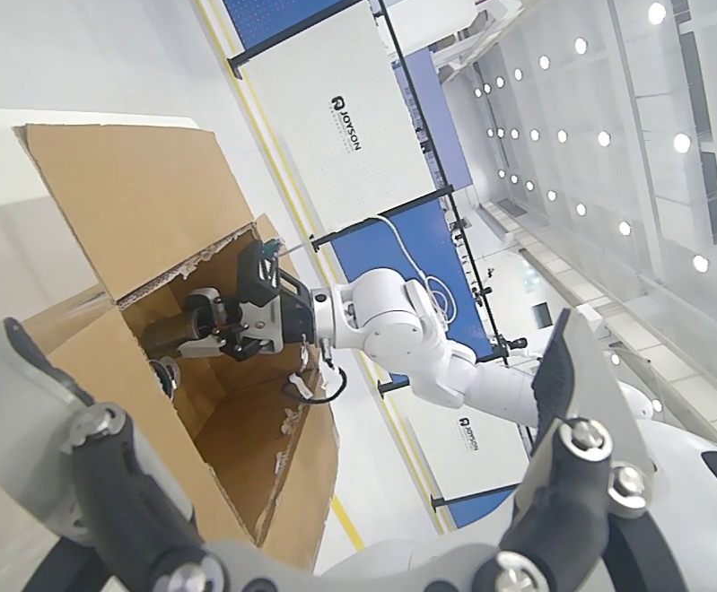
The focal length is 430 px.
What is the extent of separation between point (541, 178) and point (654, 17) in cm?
302.4

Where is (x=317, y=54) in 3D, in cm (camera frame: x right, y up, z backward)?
(-28.4, 166.2, -292.7)

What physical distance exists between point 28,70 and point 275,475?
1.585m

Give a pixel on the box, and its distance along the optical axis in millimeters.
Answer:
[165,213], 360 millimeters

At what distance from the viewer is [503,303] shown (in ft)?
23.180

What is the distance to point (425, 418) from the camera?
12.105 feet

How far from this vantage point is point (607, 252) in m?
7.039

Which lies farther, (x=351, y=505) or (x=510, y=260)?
(x=510, y=260)

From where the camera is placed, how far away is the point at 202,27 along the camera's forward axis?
109.77 inches

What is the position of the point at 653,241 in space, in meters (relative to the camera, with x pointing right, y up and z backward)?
(4.099, 0.754, -5.894)

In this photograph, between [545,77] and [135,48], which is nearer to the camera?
[135,48]

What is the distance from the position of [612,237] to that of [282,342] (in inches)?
297.94

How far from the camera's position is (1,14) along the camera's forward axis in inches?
49.08

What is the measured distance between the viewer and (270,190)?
2.996 meters

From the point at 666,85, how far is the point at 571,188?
245.2cm

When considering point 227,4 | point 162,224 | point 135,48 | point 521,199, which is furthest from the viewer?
point 521,199

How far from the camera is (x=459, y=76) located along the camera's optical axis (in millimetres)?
7316

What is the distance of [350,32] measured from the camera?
2.850m
